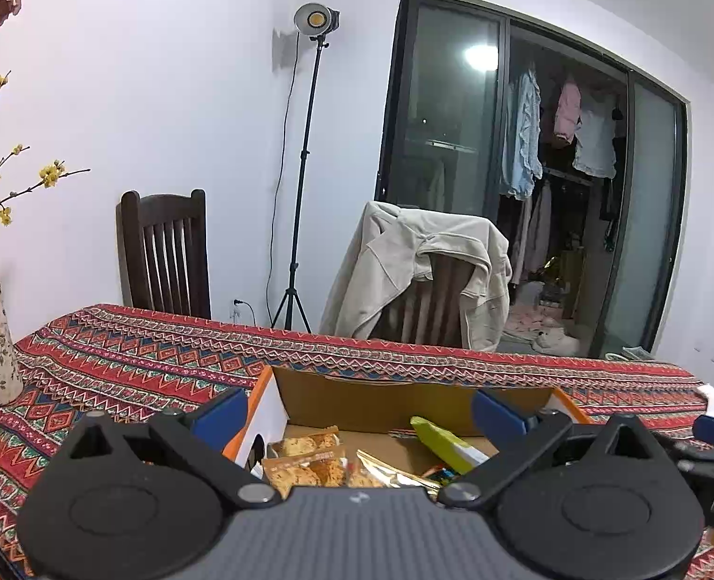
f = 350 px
Question: Tell me how far into the scene the spot at (627, 244) sits, measured from the camera.
Answer: 6.3 feet

Question: whether the spot at (417, 63) is farther from the viewer than the spot at (539, 334)
Answer yes or no.
Answer: no

Question: please estimate depth for the spot at (370, 103)
Answer: 5.5 feet

Question: I want to know how far the spot at (83, 369) is from the camera.
Answer: 1.2 feet

Question: As seen in the photo, which lies farther from the camera: the spot at (618, 372) or the spot at (221, 302)?
Answer: the spot at (221, 302)

